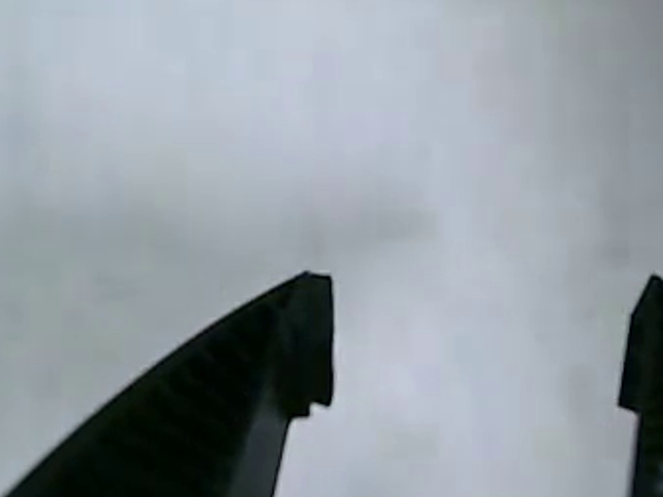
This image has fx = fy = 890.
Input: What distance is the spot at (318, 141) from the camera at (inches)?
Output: The depth is 7.2in.
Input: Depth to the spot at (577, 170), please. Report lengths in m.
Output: Somewhere near 0.177m.
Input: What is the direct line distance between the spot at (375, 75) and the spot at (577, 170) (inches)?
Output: Looks like 1.8in.
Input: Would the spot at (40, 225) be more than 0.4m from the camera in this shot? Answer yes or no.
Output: no
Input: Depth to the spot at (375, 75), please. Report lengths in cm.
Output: Approximately 18.4cm.
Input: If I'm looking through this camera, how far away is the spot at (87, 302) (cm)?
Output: The depth is 18.5cm.
